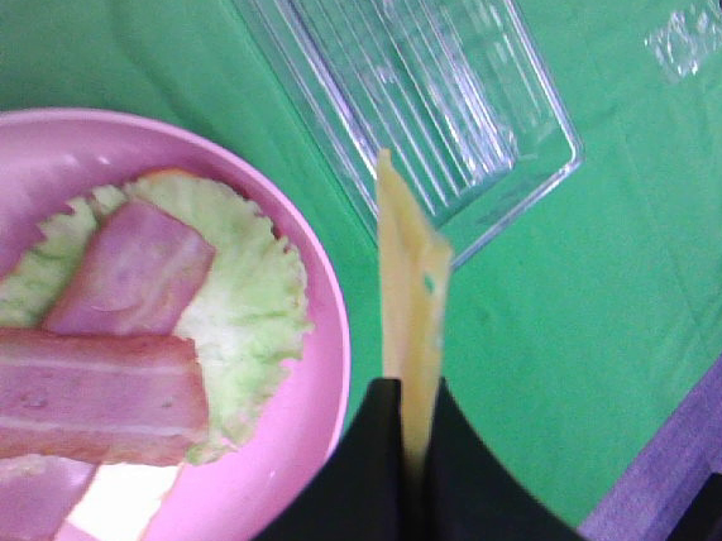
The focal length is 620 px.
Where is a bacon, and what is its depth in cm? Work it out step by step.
Position in the image: (99, 398)
Opposite edges: (100, 462), (106, 335)
Size in the image = √((106 - 100)² + (462 - 335)²) = 127 px
Physical size ≈ 4.5 cm
Distance = focal length × physical size / size in the image = 620 × 4.5 / 127 = 22.0 cm
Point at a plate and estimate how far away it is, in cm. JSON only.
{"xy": [57, 152], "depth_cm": 24.2}
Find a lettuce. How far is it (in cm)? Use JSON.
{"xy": [245, 322], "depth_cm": 26.7}
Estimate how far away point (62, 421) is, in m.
0.22
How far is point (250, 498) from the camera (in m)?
0.28
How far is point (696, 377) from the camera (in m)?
0.50
